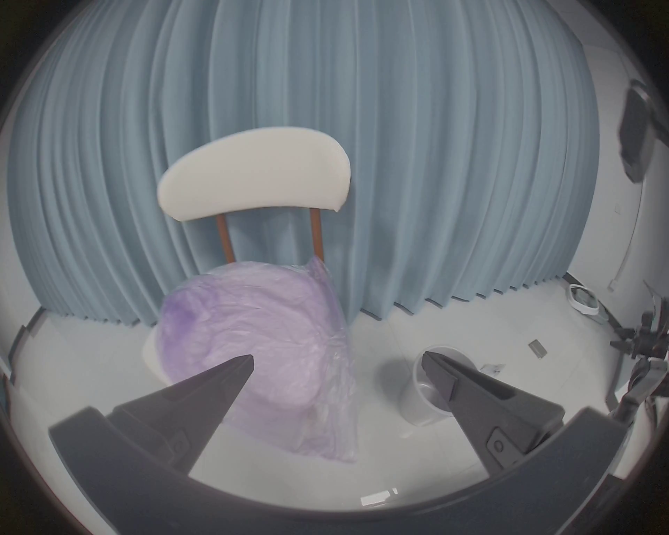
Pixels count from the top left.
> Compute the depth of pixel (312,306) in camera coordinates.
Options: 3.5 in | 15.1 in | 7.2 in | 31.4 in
15.1 in
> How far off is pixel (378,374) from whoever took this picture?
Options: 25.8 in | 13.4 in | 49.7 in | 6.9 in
25.8 in
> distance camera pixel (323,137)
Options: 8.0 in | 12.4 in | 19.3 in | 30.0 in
12.4 in
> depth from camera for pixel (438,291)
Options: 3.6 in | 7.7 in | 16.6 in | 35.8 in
35.8 in
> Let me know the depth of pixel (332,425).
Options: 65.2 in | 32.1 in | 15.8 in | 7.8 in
7.8 in
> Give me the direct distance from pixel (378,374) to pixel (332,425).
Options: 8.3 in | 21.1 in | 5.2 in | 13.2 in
21.1 in
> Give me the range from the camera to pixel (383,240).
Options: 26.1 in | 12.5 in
26.1 in
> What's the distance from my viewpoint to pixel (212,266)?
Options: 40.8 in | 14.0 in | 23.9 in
23.9 in
